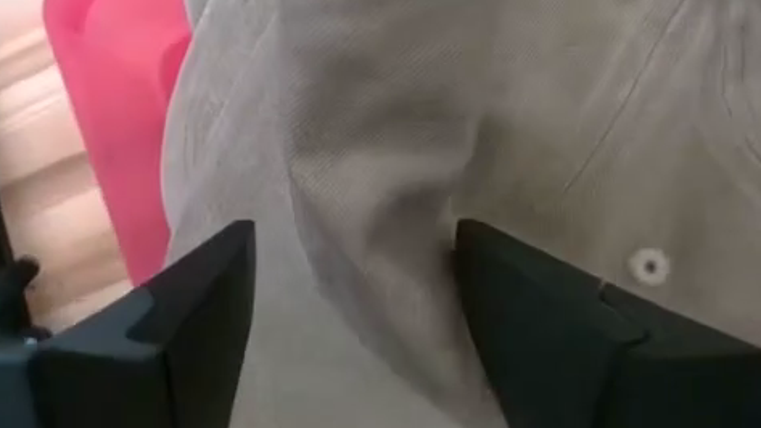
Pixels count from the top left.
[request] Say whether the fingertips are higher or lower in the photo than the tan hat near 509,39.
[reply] lower
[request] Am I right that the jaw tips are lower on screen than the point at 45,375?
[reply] no
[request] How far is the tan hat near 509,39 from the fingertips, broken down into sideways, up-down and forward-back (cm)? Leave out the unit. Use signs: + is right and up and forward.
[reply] (3.0, 4.2, 1.0)
